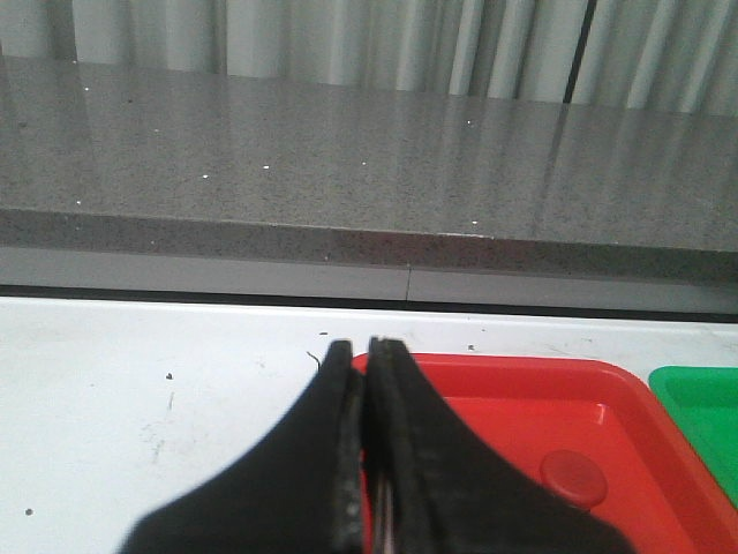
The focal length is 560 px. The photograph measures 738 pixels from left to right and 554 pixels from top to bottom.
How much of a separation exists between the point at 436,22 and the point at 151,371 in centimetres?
85.3

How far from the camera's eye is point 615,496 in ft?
1.352

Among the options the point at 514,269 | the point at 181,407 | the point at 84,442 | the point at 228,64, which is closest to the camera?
the point at 84,442

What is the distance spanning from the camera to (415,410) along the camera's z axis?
3.50 inches

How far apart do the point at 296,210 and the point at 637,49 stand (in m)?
0.871

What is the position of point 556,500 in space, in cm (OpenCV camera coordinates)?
(2.2, 2.9, 6.6)

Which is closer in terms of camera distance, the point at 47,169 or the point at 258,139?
the point at 47,169

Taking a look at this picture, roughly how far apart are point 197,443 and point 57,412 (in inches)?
4.55

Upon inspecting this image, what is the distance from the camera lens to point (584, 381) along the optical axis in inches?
19.47

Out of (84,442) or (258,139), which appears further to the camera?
(258,139)

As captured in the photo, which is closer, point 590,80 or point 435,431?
point 435,431

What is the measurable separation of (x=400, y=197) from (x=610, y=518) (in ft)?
1.215

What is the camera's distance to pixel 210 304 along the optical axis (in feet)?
1.934

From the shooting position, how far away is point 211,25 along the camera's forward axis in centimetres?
107.5

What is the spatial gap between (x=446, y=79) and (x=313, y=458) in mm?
1124

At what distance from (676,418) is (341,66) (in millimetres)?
852

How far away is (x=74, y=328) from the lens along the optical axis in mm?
535

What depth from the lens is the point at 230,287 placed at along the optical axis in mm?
592

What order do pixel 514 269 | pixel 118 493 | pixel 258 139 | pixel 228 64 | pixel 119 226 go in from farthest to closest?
pixel 228 64
pixel 258 139
pixel 514 269
pixel 119 226
pixel 118 493

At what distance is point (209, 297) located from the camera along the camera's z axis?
1.966ft

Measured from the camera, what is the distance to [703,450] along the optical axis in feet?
1.362

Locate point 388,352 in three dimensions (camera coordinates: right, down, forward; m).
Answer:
(0.004, 0.020, 0.113)

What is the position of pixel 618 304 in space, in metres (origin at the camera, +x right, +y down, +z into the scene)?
(0.275, 0.058, 0.629)
